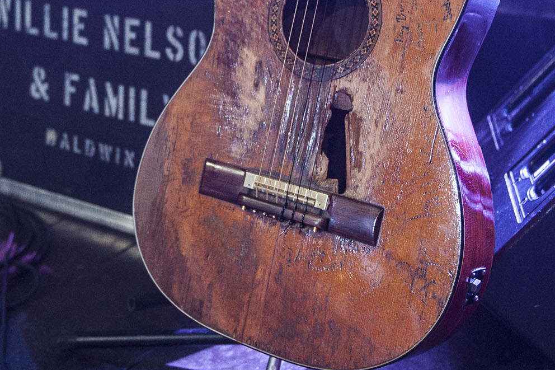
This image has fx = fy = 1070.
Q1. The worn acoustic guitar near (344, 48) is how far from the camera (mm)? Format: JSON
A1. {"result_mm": 1109}

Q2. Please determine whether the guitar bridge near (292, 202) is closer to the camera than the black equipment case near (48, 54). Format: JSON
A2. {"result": true}

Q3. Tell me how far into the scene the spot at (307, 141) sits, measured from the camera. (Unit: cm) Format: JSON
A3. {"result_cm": 106.8}

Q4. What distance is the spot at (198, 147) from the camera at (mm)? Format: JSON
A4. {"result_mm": 1128}

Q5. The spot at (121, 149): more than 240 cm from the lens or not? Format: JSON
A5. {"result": false}

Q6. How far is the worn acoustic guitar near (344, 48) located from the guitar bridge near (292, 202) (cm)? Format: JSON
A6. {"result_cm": 17.2}

